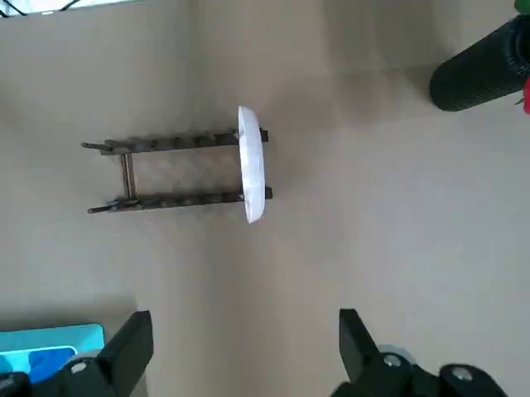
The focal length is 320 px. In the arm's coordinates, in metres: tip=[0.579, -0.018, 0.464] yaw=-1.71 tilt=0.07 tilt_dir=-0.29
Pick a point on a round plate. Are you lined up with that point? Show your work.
Round plate: at (251, 148)
Spot straight below the gripper: (260, 216)
Offset right in the image: about -0.008 m
Offset up in the image: about 0.111 m
Image right, in the arm's axes = (cos(yaw), sin(yaw)) = (cos(-1.71), sin(-1.71)) = (-0.139, -0.990)
Image up, in the arm's axes = (-sin(yaw), cos(yaw)) = (0.990, -0.139)
Move = offset right * image right + offset up * image up = -0.008 * (-0.139, -0.990) + 0.111 * (0.990, -0.139) = (0.111, -0.008) m
Goal = tip + move = (0.579, -0.018) + (0.111, -0.008) = (0.690, -0.026) m
Length of the move = sqrt(0.111^2 + (-0.008)^2) = 0.111 m
Lined up (within 0.02 m)? 0.111 >= 0.02, so no
